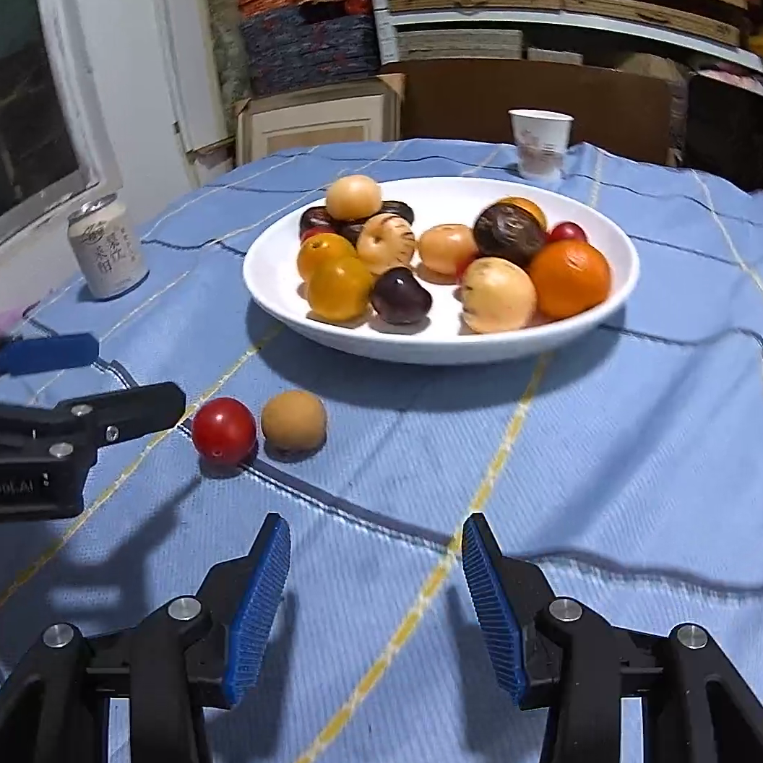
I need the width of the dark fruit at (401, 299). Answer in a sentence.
My estimate is 3 cm.

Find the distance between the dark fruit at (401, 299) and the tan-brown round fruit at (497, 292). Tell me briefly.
Somewhere around 5 cm.

